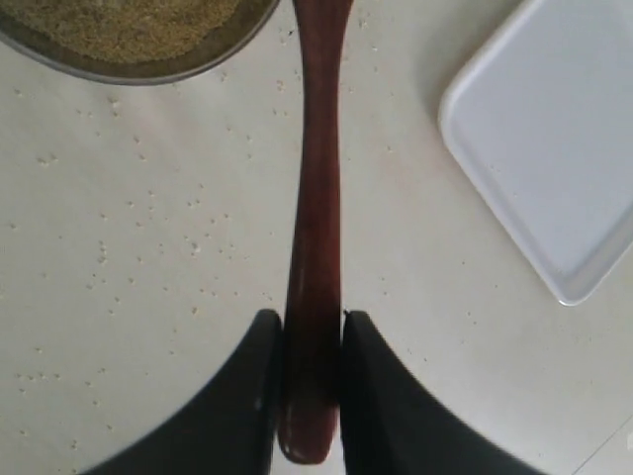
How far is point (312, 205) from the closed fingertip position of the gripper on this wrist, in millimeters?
36

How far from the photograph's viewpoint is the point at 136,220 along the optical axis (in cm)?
27.2

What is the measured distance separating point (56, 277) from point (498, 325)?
34.8 centimetres

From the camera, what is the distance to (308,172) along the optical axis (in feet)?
0.363

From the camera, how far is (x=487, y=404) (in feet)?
1.496

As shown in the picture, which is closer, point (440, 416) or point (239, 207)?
point (440, 416)

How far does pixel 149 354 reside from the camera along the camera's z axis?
0.982 feet

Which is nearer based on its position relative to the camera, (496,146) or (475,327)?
(496,146)

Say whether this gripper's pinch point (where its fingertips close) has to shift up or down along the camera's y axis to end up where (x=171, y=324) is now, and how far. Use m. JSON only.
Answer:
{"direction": "down", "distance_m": 0.033}

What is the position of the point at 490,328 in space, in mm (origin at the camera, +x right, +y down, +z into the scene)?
(152, 96, 425)

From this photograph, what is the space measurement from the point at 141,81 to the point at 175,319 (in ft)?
0.520

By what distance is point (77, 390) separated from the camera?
287 millimetres

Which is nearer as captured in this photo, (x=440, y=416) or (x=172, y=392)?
(x=440, y=416)

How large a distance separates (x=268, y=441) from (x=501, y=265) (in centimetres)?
36.5

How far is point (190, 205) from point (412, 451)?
0.236 metres

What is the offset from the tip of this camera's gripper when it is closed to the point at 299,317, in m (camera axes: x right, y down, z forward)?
(-0.003, -0.010, -0.014)

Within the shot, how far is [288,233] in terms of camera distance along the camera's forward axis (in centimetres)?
31.4

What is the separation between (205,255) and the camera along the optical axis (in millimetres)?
295

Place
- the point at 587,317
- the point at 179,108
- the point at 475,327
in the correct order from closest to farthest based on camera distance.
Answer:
the point at 179,108 → the point at 475,327 → the point at 587,317

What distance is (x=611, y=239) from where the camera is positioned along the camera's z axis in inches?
17.89

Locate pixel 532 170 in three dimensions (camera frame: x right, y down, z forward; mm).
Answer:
(172, -37, 387)

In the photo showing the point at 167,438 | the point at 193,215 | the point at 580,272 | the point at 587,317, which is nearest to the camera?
the point at 167,438

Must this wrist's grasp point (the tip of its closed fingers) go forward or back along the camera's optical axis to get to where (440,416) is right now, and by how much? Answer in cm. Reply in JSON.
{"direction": "back", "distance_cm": 4.5}

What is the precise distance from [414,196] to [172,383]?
0.205 metres

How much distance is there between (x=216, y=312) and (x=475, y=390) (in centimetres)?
26.5

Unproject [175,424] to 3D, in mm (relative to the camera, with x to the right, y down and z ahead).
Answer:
(-20, 30, 71)

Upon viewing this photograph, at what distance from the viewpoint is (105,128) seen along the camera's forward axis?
9.90 inches
